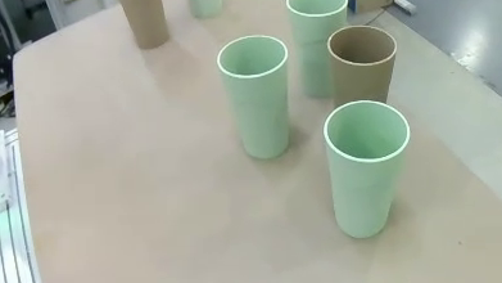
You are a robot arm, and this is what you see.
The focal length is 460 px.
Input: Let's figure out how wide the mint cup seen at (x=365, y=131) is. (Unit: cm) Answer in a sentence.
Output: For the mint cup seen at (x=365, y=131), the width is 7.5 cm.
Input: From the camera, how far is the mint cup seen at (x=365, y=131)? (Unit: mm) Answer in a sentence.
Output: Seen from the camera, the mint cup seen at (x=365, y=131) lies at a depth of 515 mm.
